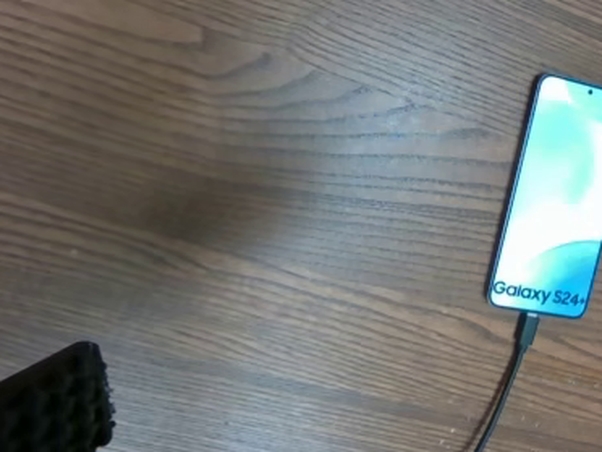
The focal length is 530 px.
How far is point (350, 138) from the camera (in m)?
0.33
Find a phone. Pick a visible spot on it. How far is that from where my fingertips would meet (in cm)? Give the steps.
Where the fingertips would meet: at (356, 372), depth ≈ 9.5 cm
Phone: at (581, 112), depth ≈ 34.1 cm
Ahead = object depth - fingertip depth = 34.1 - 9.5 = 24.6 cm
Right of the fingertips ≈ 14.4 cm
Down from the fingertips ≈ -8.1 cm
Total distance = sqrt(ahead^2 + right^2 + down^2) = sqrt(24.6^2 + 14.4^2 + (-8.1)^2) = 29.6 cm
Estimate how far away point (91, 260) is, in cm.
30.7
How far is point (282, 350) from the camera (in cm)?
33.6
